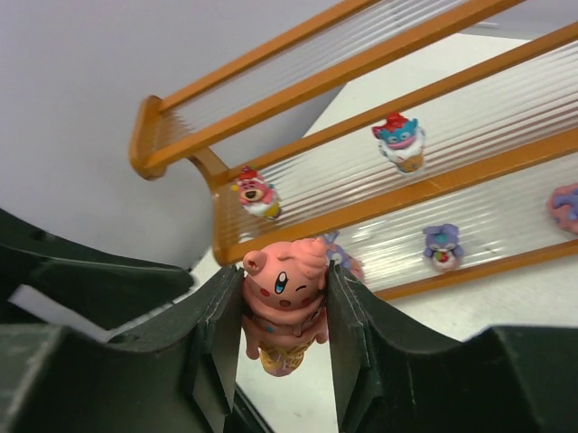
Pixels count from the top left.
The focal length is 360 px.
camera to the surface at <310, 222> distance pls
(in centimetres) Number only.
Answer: 38.6
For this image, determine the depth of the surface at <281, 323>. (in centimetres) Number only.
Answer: 12.9
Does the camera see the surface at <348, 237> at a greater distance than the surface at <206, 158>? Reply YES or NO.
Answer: YES
